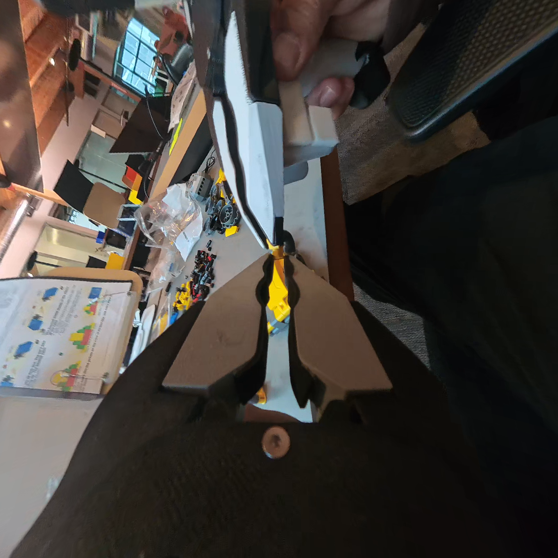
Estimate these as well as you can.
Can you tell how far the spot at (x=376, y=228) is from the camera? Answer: around 28.4 cm
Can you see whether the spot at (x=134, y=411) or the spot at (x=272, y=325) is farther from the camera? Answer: the spot at (x=272, y=325)
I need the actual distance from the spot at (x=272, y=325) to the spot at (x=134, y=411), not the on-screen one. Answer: around 14.6 cm
